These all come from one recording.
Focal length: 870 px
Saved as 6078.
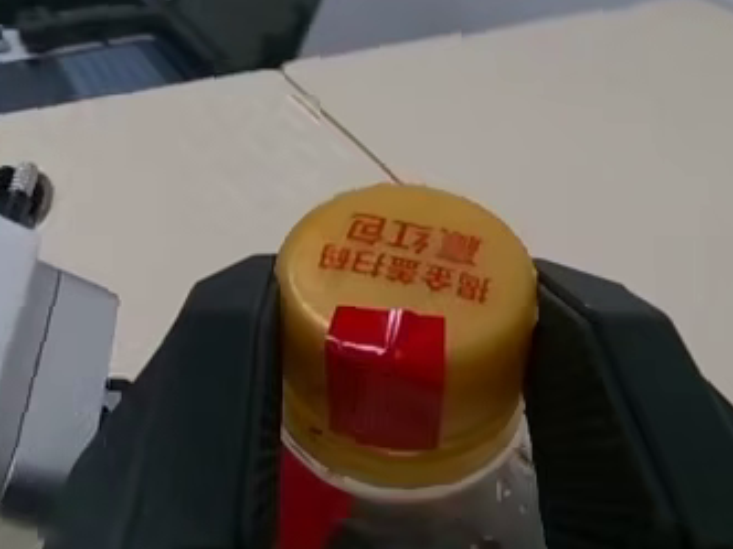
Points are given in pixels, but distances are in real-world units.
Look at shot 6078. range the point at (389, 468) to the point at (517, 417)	1.5 cm
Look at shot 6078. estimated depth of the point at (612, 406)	7.3 cm
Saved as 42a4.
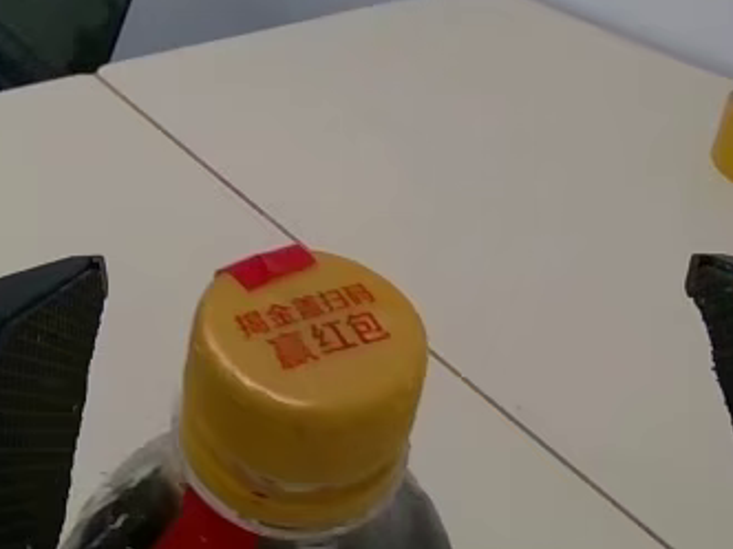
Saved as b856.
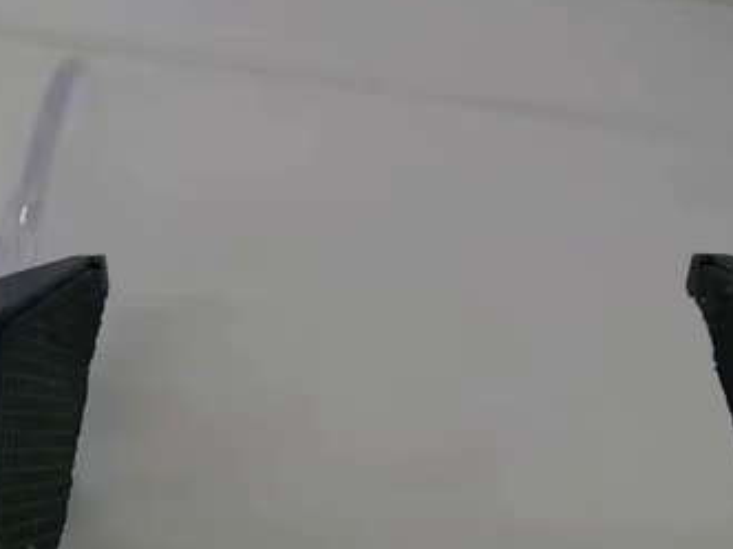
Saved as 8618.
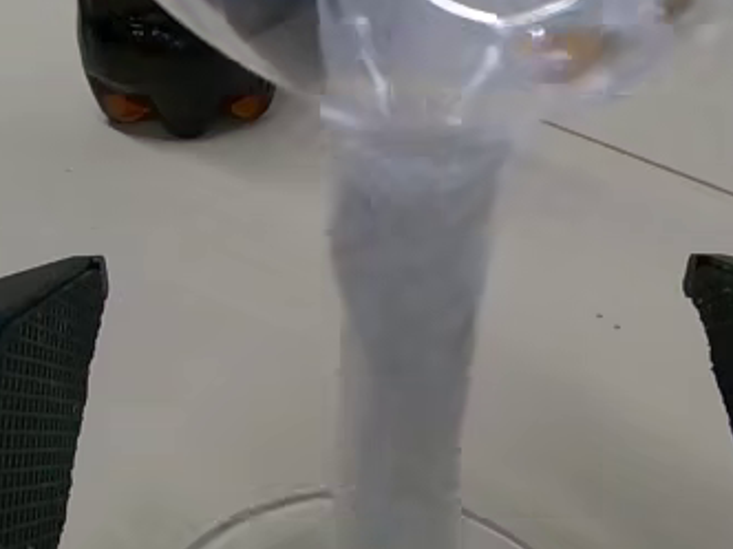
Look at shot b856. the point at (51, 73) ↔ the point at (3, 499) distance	22.8 cm
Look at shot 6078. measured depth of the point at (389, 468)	9.0 cm
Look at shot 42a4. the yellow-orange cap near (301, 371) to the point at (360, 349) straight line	0.8 cm
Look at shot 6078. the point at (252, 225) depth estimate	43.6 cm
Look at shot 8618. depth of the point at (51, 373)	8.3 cm
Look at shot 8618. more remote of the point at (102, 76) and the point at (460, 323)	the point at (102, 76)
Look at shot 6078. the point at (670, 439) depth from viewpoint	6.9 cm
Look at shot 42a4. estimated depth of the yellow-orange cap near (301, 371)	9.8 cm
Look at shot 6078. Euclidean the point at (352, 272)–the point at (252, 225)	35.2 cm
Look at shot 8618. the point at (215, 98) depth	26.1 cm
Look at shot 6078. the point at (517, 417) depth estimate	9.4 cm
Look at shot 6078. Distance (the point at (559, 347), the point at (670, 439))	1.9 cm
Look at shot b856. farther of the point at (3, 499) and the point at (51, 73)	the point at (51, 73)
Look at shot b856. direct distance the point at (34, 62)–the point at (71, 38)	2.6 cm
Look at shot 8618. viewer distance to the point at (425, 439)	8.9 cm
